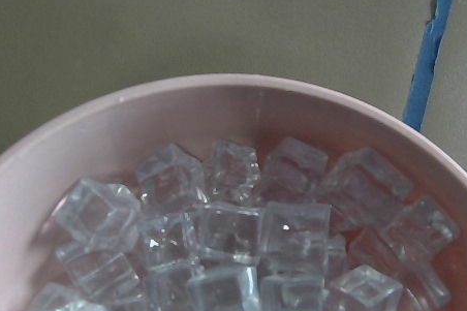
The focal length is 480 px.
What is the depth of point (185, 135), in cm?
18.3
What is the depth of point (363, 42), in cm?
24.6
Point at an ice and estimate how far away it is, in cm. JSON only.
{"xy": [98, 212], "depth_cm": 17.9}
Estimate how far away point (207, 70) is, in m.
0.242
